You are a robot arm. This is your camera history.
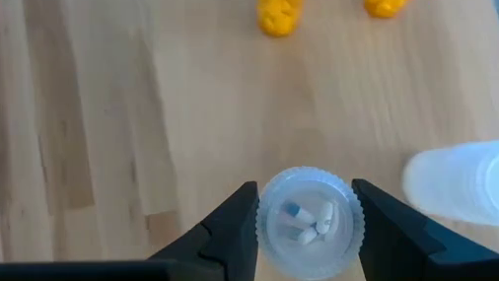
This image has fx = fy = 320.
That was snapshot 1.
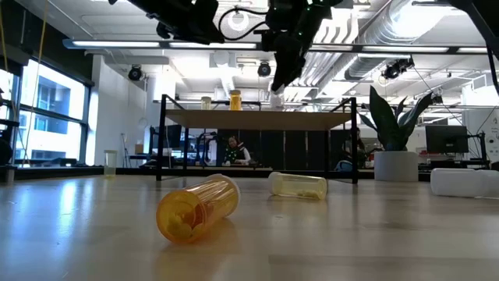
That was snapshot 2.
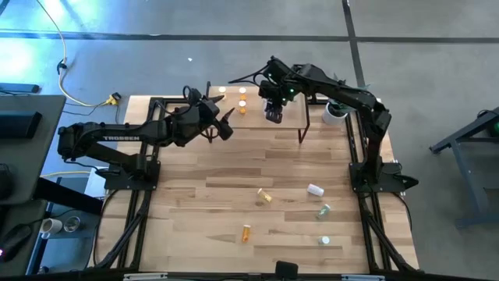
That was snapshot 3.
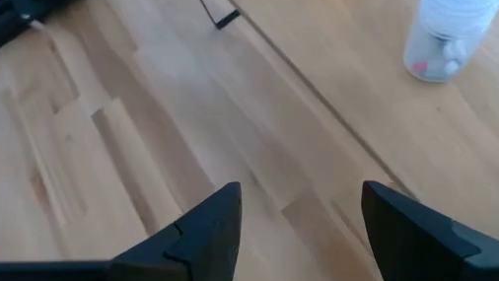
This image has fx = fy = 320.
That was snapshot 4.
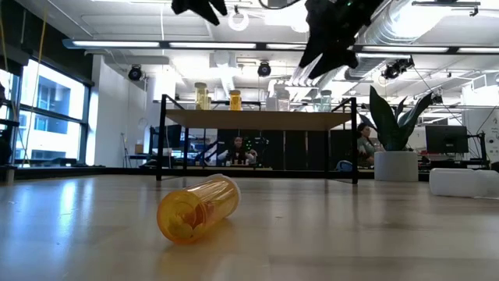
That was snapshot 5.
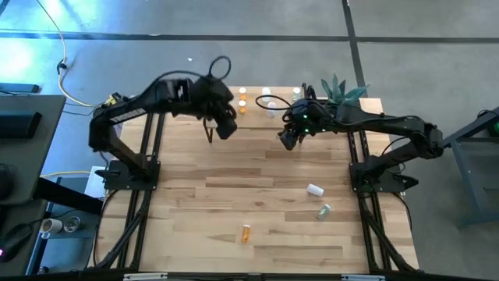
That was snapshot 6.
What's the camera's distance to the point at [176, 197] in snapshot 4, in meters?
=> ~0.360 m
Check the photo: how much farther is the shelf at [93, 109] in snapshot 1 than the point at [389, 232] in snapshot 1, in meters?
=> ~0.257 m
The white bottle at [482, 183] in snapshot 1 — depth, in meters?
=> ~0.103 m
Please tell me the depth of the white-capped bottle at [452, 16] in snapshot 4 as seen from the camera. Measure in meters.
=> ~0.131 m
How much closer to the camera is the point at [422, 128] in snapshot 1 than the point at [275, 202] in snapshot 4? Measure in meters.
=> 0.158 m
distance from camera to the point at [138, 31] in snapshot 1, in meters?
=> ~0.336 m
